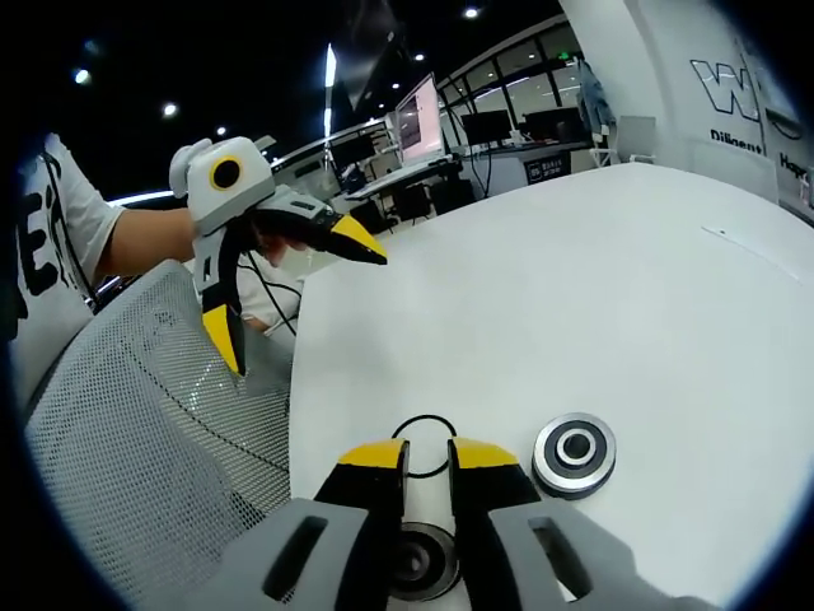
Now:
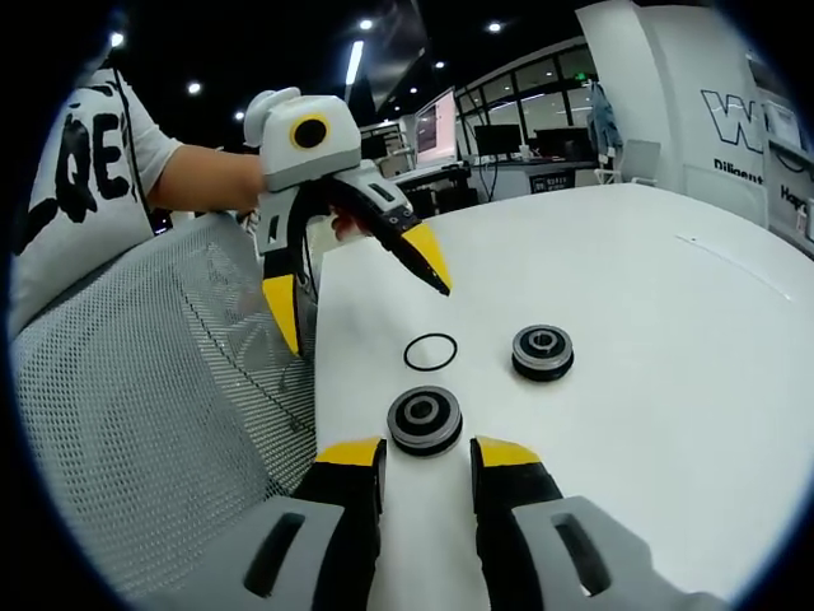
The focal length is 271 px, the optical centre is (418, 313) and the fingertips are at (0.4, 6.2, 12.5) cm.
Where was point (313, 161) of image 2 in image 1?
[234, 198]
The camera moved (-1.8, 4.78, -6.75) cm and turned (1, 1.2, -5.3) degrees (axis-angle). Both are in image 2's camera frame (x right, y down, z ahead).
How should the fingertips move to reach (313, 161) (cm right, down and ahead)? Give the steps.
Same point in image 1: (234, 198)
Lens distortion: too large to triangulate
Depth ~ 16.0 cm
Right of the camera ~ -7.5 cm
Down from the camera ~ -10.9 cm
Offset = (right, down, depth) - fingertips = (-7.5, -10.9, 16.0) - (0.4, 6.2, 12.5) = (-7.9, -17.1, 3.5) cm
Between the fingers? no
